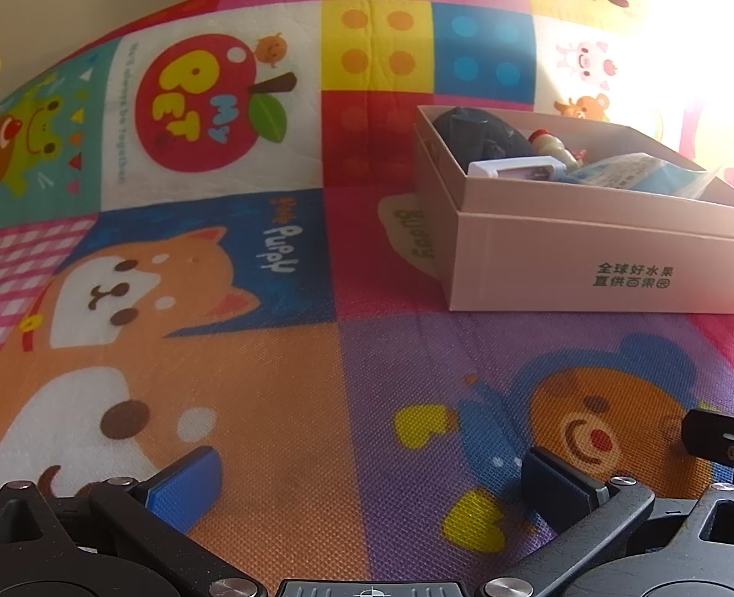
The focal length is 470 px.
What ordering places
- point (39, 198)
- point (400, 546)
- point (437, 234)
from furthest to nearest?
point (39, 198) > point (437, 234) > point (400, 546)

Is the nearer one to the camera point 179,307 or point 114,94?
point 179,307

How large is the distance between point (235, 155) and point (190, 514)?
1.085 ft

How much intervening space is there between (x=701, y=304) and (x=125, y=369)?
30.9cm

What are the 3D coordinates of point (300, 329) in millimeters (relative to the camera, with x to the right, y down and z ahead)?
(-31, 14, 218)

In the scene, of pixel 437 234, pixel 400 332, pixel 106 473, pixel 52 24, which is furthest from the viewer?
pixel 52 24

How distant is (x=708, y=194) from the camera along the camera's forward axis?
0.253 meters

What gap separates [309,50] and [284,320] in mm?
268

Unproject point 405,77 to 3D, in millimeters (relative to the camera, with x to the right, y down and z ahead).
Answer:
(34, -197, 381)

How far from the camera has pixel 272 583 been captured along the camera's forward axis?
0.114 metres

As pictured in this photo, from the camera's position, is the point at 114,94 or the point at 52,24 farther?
the point at 52,24

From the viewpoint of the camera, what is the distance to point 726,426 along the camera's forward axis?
11.7 cm

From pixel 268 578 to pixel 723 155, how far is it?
2.067ft

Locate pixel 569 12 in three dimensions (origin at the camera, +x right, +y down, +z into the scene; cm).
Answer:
(20.4, -29.8, 38.1)

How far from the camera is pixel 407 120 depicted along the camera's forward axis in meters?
0.392

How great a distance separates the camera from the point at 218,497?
13.7 centimetres

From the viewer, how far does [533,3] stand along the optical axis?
378 mm

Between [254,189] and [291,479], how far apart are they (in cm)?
29.1

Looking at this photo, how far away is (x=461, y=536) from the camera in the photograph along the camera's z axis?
126mm

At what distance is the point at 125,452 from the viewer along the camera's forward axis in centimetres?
15.4

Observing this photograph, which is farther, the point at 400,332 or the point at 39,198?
the point at 39,198

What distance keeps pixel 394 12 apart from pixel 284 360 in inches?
13.42

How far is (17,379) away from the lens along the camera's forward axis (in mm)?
188
